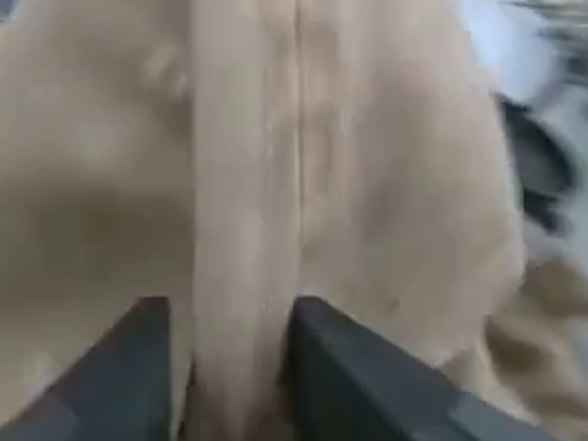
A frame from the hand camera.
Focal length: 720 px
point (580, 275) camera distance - 0.478 m
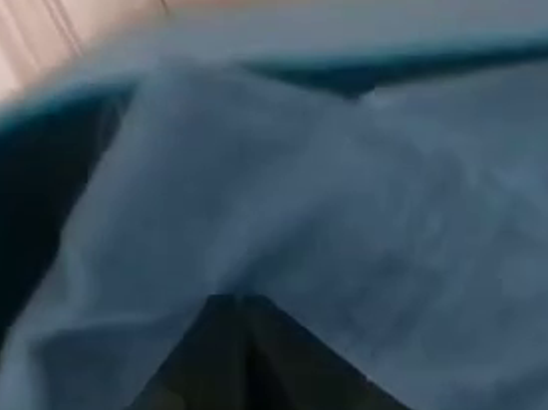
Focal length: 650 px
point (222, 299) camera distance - 0.100 m
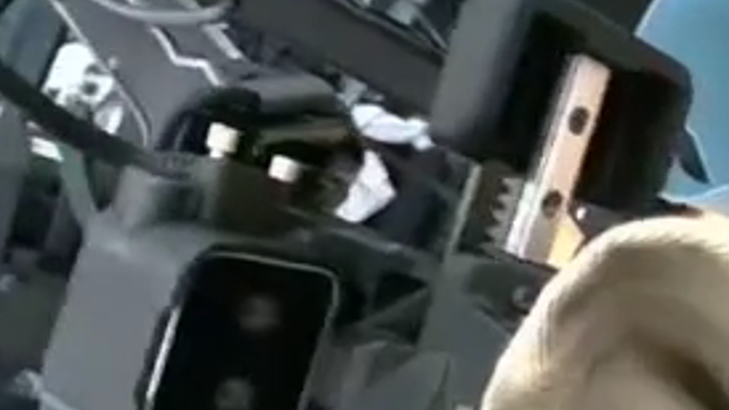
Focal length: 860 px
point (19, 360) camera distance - 0.236 m
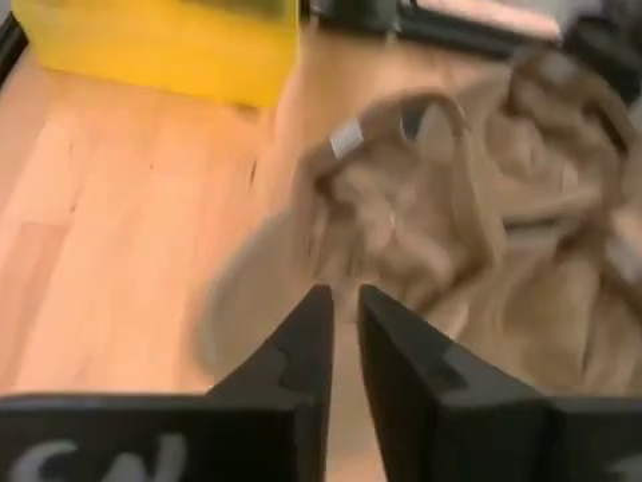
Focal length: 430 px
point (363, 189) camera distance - 0.369 m
